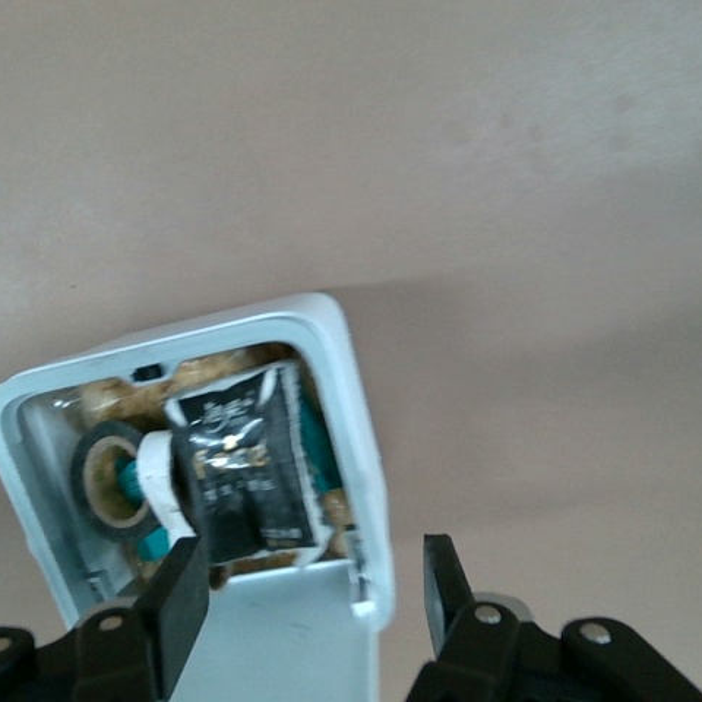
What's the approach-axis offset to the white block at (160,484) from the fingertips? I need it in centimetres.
The white block at (160,484) lies ahead of the gripper tips, along the gripper axis, by 7.3cm.
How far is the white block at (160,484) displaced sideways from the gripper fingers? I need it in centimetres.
Measured left/right from the fingertips, the white block at (160,484) sits 6.9cm left.
